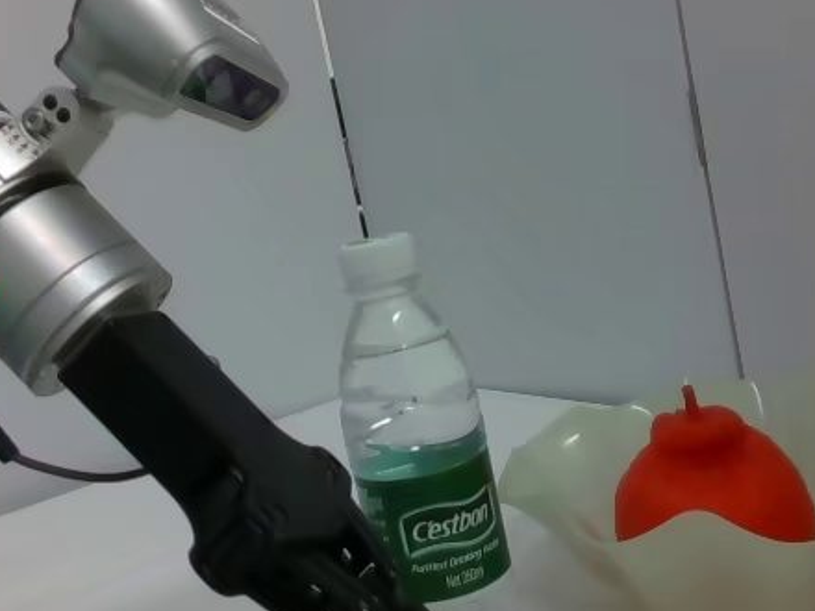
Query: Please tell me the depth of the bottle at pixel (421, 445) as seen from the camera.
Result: 17.7 in.
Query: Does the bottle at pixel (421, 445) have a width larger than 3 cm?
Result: Yes.
